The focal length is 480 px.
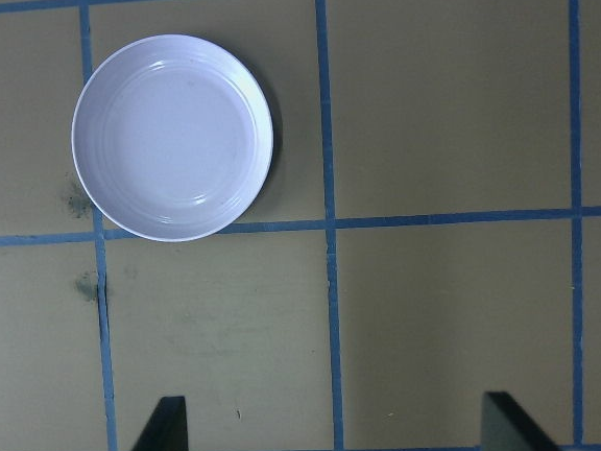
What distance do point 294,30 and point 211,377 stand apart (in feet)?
1.190

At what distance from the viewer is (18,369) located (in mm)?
512

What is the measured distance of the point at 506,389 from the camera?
0.486 meters

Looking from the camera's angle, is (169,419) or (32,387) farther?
(32,387)

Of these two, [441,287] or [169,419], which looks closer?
[169,419]

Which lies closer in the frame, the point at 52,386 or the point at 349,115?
the point at 349,115

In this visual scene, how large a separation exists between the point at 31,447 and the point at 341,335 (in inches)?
14.09

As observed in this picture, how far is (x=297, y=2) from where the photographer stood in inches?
18.81

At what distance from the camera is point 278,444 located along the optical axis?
50.1cm

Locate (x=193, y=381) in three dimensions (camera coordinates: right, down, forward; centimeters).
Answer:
(-11.2, 16.3, 50.3)

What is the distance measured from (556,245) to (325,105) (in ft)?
0.875

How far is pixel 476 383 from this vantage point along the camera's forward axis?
48.7 cm

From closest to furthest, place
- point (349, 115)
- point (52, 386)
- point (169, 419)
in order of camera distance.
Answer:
point (169, 419)
point (349, 115)
point (52, 386)

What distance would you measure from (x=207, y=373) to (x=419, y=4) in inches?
16.84

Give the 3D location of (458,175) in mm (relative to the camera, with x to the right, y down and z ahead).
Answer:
(156, -49, 478)

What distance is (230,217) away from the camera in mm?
475

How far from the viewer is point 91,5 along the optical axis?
489mm

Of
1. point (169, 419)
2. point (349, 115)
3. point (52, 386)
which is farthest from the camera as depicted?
point (52, 386)

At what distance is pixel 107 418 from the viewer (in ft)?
1.672

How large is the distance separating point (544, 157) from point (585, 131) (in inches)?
1.83

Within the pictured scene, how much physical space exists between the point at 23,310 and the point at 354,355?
35.2 cm

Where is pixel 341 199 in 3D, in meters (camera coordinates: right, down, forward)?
(0.041, -0.026, 0.485)

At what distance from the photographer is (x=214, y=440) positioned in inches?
19.87
